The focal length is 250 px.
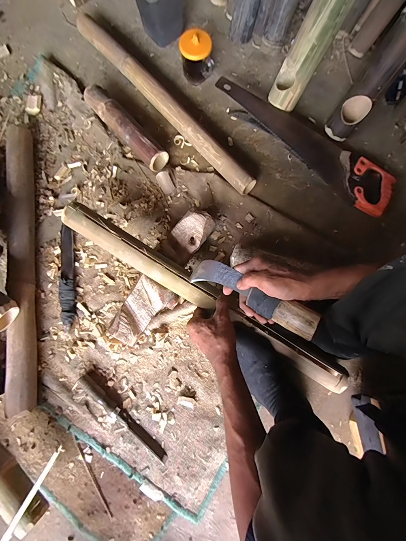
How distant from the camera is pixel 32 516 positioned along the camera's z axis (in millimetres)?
424

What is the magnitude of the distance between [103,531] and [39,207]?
0.708 m

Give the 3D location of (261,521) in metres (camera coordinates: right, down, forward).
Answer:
(0.044, 0.188, 0.187)

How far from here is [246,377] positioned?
0.499 m

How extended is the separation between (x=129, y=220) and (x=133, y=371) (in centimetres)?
35.2

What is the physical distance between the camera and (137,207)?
61.6 centimetres

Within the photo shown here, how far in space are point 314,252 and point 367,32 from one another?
581mm

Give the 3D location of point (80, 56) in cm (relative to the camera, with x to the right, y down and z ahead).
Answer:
(-34.1, -59.3, 69.2)

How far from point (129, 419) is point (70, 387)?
0.148m

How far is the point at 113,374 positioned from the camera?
0.546 meters

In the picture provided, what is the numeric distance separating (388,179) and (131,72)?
0.687 metres

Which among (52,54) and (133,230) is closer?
(133,230)

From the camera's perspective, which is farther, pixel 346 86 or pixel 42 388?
pixel 346 86

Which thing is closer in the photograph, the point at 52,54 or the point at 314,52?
the point at 314,52

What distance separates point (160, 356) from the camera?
0.552 meters

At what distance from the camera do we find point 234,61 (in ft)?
2.254

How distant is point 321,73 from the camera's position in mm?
684

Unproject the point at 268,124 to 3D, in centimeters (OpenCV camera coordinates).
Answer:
(15.8, -35.2, 60.3)

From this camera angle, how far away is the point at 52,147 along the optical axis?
0.641 meters

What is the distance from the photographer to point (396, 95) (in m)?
0.628

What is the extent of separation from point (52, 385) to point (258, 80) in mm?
916
